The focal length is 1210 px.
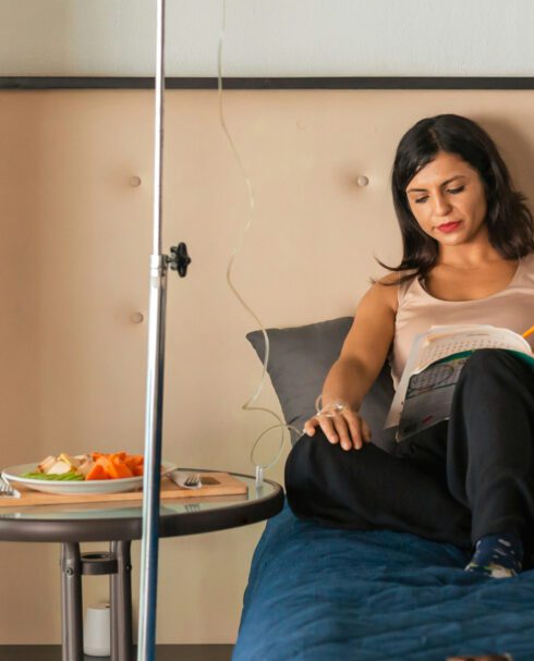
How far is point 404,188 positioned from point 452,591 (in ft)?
3.26

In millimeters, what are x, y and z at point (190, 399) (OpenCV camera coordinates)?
(-147, 130, 2358)

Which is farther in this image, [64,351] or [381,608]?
[64,351]

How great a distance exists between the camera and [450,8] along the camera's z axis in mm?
2346

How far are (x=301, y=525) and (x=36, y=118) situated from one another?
97cm

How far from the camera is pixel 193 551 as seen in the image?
2.37 metres

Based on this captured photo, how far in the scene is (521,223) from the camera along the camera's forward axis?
2.30 metres

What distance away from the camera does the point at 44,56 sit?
7.74 ft

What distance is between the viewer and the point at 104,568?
187cm

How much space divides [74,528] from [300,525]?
0.37 meters

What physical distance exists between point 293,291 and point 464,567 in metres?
0.82

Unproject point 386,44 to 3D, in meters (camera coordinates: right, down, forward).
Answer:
(0.23, -0.57, 2.35)

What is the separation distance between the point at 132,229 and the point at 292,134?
1.17 ft

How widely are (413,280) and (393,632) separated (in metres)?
1.09

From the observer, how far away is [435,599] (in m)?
1.43

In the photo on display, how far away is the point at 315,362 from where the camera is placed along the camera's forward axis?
227 cm

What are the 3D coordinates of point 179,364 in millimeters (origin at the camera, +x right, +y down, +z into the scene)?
(-168, 64, 2356)

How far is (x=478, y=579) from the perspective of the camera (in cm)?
155

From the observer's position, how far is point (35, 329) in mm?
2350

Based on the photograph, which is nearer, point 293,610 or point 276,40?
point 293,610

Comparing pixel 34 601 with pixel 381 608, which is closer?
pixel 381 608
